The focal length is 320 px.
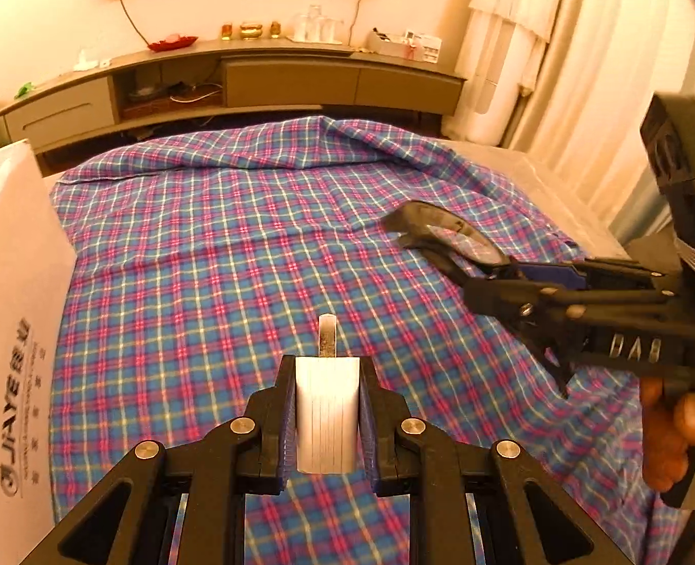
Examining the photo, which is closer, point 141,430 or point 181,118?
point 141,430

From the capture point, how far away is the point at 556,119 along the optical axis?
1.306 meters

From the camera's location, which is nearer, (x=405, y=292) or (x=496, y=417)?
(x=496, y=417)

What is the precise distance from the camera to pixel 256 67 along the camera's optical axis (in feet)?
3.358

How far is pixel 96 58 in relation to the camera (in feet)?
2.857

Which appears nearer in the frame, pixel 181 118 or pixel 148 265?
pixel 148 265

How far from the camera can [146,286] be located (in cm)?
20.3

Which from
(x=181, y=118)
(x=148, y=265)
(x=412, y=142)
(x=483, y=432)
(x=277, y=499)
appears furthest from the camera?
(x=181, y=118)

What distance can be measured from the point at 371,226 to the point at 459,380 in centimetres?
15.4

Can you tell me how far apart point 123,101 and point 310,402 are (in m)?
1.545

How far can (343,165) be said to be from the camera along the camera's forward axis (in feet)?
1.143

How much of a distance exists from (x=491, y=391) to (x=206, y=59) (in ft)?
5.419

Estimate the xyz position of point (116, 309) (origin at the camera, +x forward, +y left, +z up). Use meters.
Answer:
(0.185, 0.167, -0.020)

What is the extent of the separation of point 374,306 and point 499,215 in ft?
0.688

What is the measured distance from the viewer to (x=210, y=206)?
27.0 cm

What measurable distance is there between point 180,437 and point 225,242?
0.151 meters

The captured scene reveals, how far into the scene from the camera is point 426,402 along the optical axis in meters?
0.186

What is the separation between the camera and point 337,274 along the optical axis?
0.793 ft

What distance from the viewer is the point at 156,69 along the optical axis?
3.505 feet

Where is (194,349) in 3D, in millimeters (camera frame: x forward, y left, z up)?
(182, 96, -43)

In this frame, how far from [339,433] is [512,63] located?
72.73 inches

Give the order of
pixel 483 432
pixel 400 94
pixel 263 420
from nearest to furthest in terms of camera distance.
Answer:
pixel 263 420, pixel 483 432, pixel 400 94

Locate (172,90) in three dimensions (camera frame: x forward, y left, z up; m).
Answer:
(1.096, 0.783, 0.891)
